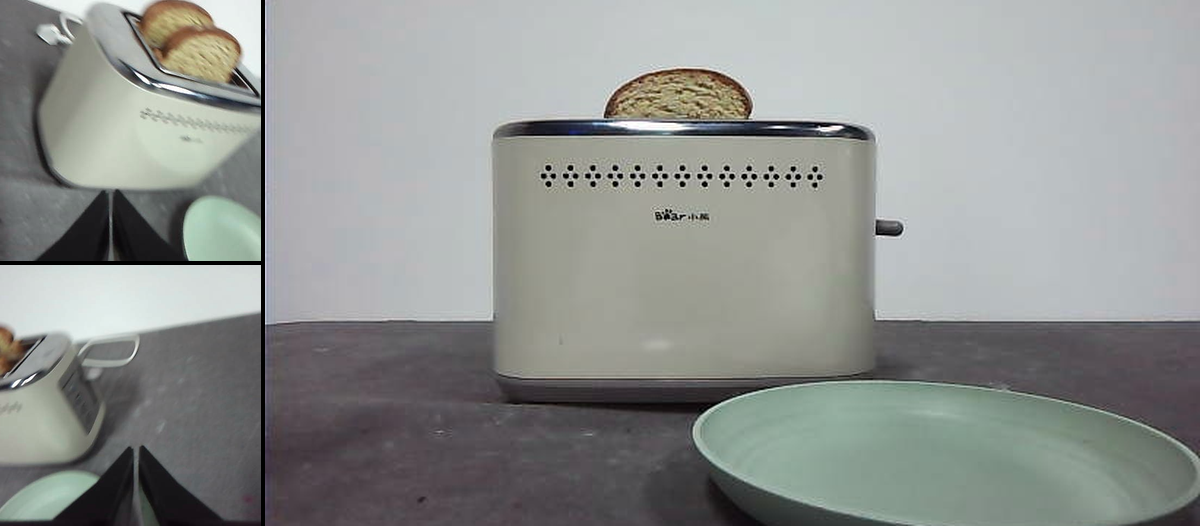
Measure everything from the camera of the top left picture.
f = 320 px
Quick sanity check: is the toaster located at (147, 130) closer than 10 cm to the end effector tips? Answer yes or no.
No
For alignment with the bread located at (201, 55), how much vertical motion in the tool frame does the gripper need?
2.1 cm up
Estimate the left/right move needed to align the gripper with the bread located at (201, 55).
9.4 cm to the right
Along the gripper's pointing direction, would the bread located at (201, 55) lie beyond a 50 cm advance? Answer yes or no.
No
